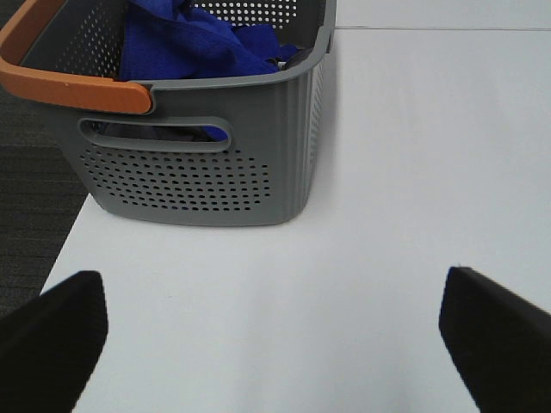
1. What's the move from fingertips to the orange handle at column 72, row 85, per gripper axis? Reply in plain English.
Roughly 13.7 centimeters left, 3.3 centimeters up and 20.4 centimeters forward.
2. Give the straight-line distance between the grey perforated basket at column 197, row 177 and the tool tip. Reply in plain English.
Around 26.6 centimeters, I'd say.
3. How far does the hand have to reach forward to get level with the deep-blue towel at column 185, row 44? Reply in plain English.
Roughly 38.4 centimeters.
